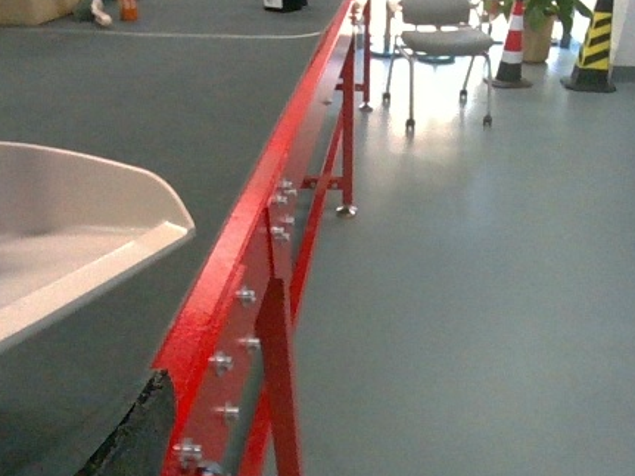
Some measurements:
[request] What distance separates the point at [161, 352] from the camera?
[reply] 42.0 centimeters, roughly.
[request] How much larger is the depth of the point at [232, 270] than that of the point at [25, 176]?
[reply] Roughly 19.4 centimeters farther from the camera.
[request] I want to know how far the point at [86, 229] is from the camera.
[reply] I'd say 33.2 centimeters.
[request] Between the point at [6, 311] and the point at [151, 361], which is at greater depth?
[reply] The more distant is the point at [151, 361].
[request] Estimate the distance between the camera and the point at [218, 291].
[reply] It's 49.4 centimeters away.
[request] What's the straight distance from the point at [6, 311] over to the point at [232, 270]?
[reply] My estimate is 28.7 centimeters.
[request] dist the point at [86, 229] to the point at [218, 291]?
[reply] Roughly 17.6 centimeters in a straight line.
